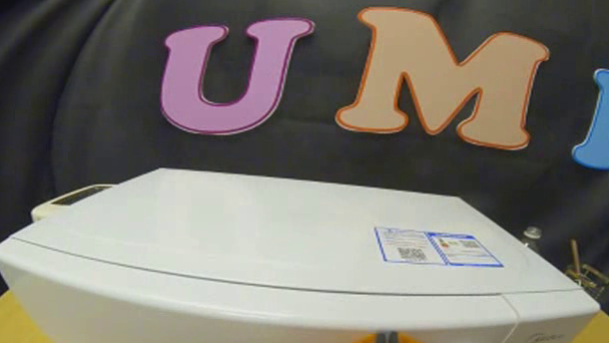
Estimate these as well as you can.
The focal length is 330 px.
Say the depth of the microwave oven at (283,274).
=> 16.6 cm
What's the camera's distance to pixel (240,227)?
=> 22.8 cm
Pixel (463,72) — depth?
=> 46.9 cm
